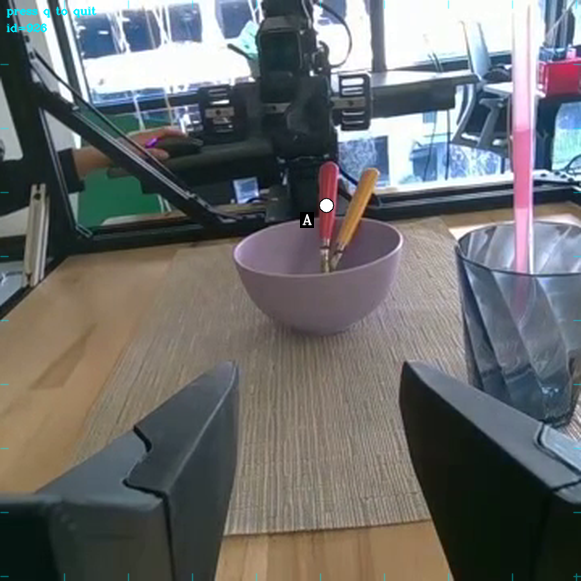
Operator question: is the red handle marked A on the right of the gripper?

yes

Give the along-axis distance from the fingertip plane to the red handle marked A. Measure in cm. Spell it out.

forty-two centimetres

